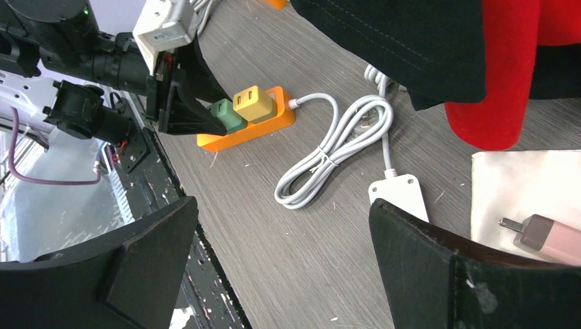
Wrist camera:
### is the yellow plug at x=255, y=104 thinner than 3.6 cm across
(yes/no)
no

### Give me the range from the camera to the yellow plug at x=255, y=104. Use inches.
14.5 in.

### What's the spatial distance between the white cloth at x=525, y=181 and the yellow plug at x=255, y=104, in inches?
About 11.4 in apart.

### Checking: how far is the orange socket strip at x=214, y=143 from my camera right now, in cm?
45.1 cm or so.

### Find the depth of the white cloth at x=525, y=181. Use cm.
It's roughly 26.1 cm from the lens.

